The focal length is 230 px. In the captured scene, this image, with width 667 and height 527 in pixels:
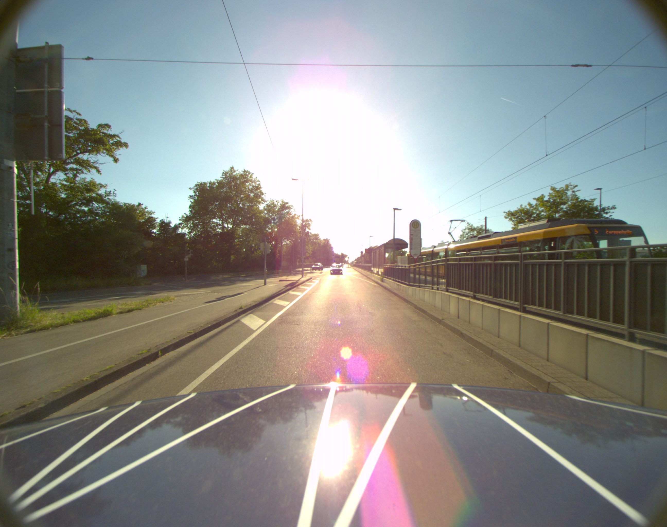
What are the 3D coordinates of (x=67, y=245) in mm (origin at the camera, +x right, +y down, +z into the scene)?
(-17782, -1389, 15548)

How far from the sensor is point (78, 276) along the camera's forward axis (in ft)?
55.9

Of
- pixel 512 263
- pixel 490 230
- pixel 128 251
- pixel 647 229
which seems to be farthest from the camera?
pixel 490 230

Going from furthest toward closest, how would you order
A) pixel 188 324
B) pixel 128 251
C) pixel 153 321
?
pixel 128 251 → pixel 153 321 → pixel 188 324

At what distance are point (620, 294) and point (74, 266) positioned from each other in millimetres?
25431

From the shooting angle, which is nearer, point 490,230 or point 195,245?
point 195,245

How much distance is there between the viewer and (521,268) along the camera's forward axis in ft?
12.2

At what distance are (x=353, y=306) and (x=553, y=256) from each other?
12460 mm

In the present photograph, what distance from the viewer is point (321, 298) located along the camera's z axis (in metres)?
11.4

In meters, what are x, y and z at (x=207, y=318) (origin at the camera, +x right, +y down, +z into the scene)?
(-3.74, 1.55, 6.86)

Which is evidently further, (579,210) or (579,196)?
(579,196)

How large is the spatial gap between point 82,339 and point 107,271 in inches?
690

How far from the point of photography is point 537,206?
33.2 metres

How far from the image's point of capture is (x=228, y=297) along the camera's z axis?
1185 centimetres

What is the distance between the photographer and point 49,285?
13469mm

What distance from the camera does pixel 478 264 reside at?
4.99 meters

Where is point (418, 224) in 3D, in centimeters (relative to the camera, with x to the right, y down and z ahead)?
(388, -195, 1087)

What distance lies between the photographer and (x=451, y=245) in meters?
20.8

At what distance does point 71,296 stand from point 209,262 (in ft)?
69.8

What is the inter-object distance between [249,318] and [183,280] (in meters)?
20.3

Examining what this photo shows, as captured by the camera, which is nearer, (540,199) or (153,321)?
(153,321)

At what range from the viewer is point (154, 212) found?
32944mm

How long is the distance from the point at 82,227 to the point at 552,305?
25505mm
